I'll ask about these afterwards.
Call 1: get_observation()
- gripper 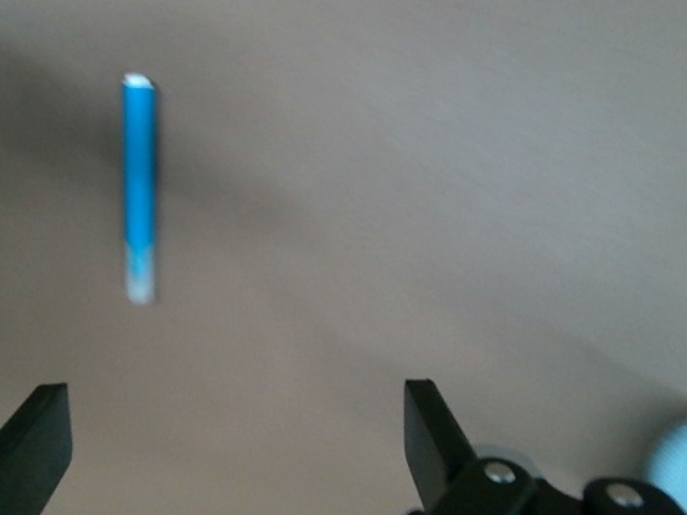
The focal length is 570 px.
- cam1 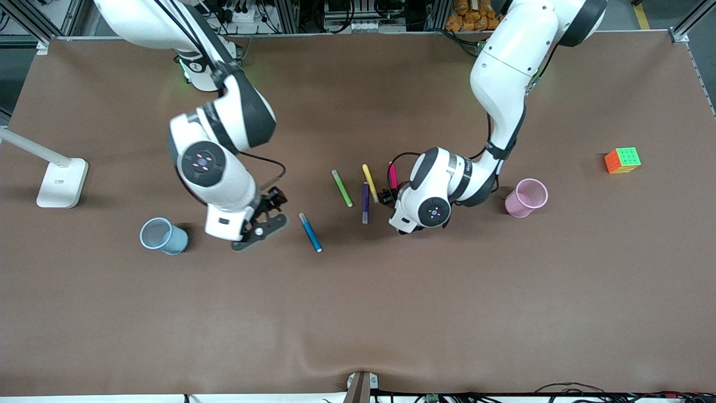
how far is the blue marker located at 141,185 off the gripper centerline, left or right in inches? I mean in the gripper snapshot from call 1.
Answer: Left: 2.4 inches.
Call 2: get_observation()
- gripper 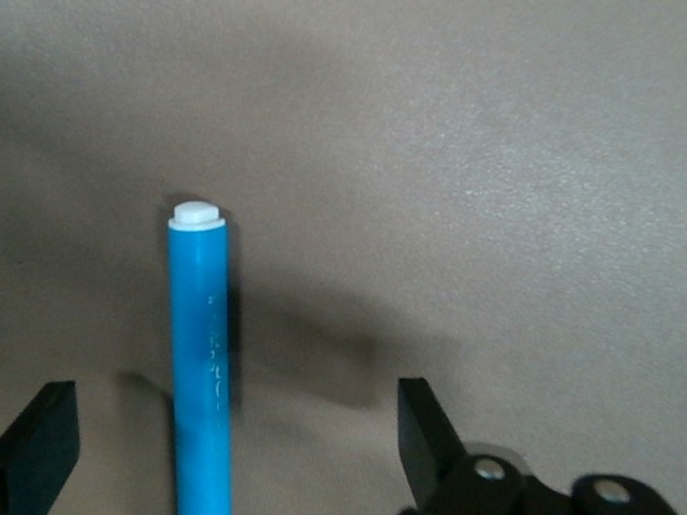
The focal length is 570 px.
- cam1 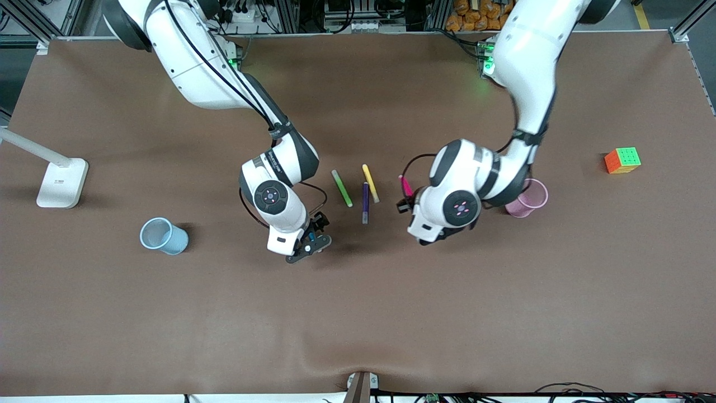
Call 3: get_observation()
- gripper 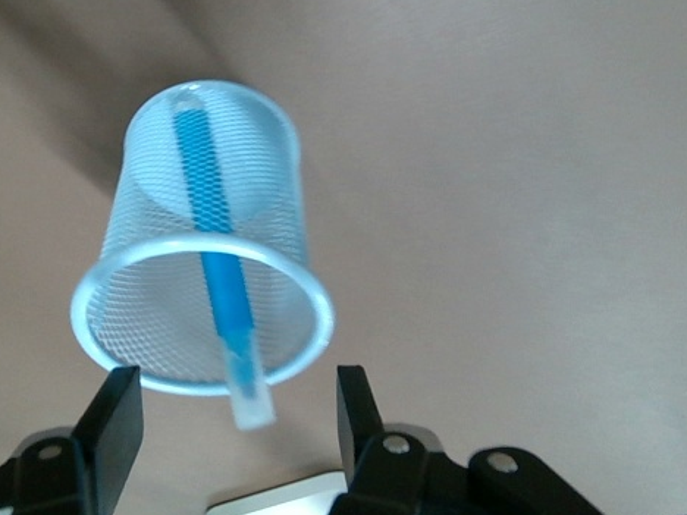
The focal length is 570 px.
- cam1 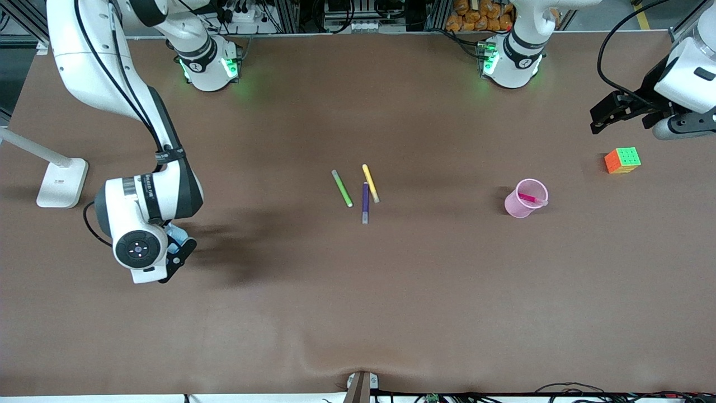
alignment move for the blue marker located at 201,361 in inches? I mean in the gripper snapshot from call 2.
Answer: Left: 0.3 inches; up: 0.7 inches.
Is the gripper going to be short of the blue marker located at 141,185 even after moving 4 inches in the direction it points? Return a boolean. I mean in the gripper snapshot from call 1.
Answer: True
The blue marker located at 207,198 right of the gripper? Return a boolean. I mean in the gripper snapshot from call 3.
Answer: False
